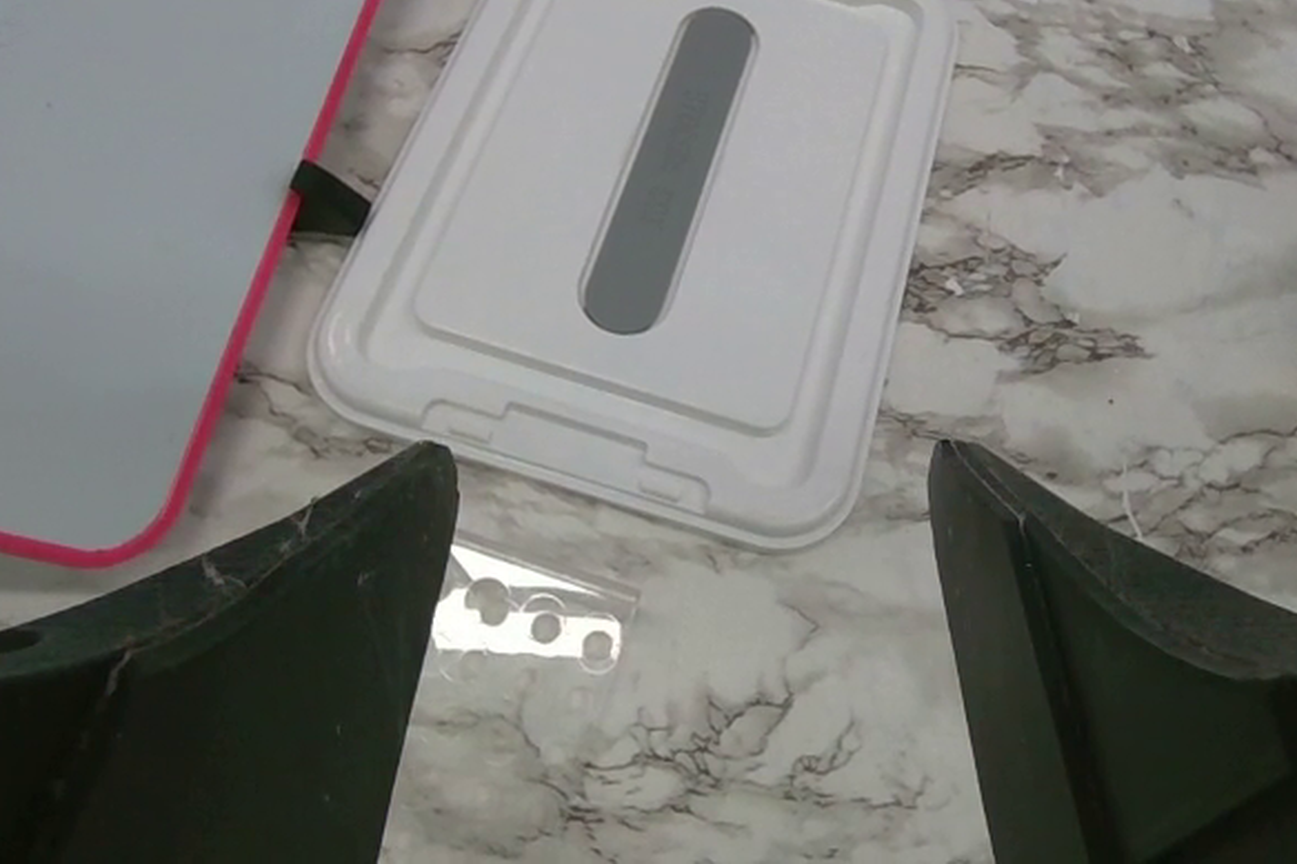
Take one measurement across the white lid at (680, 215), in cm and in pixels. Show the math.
Physical span ≈ 21.1 cm
Endpoints: (414, 132), (902, 284)
Span in pixels = √((902 − 414)² + (284 − 132)²) = 511 px
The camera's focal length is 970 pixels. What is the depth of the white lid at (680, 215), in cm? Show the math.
Depth = focal length × physical span ÷ span in pixels = 970 × 21.1 ÷ 511 = 40.1 cm
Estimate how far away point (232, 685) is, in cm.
7.9
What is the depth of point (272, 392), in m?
0.360
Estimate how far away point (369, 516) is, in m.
0.110
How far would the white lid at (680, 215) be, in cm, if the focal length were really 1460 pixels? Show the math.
Depth = focal length × physical span ÷ span in pixels = 1460 × 21.1 ÷ 511 = 60.3 cm
